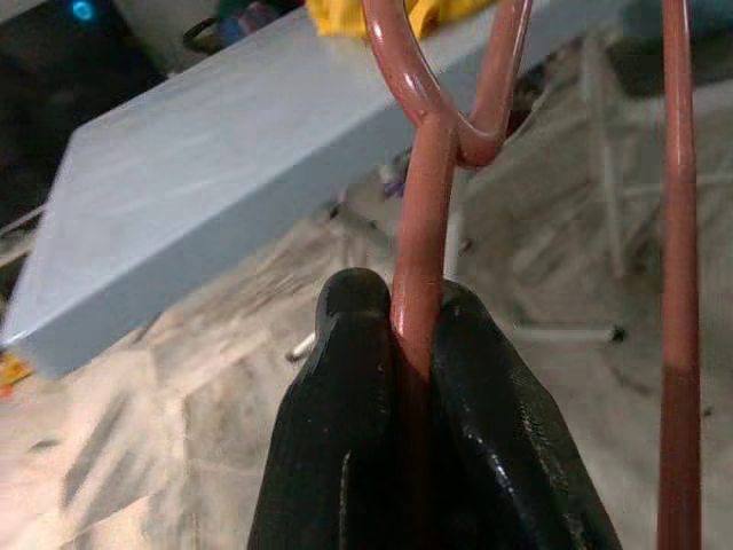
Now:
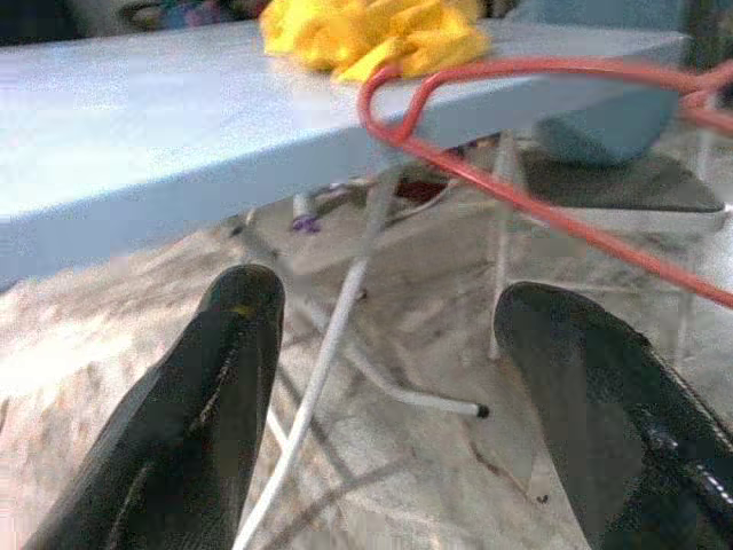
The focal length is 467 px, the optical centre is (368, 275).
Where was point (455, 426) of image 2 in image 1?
[591, 355]
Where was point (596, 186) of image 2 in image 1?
[705, 61]
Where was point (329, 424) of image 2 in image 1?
hidden
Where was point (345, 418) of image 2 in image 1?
hidden
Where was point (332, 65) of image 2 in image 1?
hidden
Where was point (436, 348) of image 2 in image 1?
[555, 281]
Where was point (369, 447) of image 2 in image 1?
hidden
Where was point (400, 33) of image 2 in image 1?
out of view
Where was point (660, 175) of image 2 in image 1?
out of view
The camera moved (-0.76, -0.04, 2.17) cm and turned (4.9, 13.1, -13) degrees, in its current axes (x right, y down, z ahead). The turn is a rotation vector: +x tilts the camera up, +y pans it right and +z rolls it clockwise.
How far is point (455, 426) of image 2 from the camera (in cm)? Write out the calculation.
In image 1: (591, 355)
Lens distortion: small
Without the rotation = (591, 355) rotated by (-4.9, -13.1, 13) degrees = (449, 424)
Parallax in x = 449 - 455 = -6 px, too small to triangulate
Estimated depth ≈ 99.0 cm
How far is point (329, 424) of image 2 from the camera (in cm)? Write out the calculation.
In image 1: hidden, so can't triangulate
Estimated depth ≈ 102.0 cm
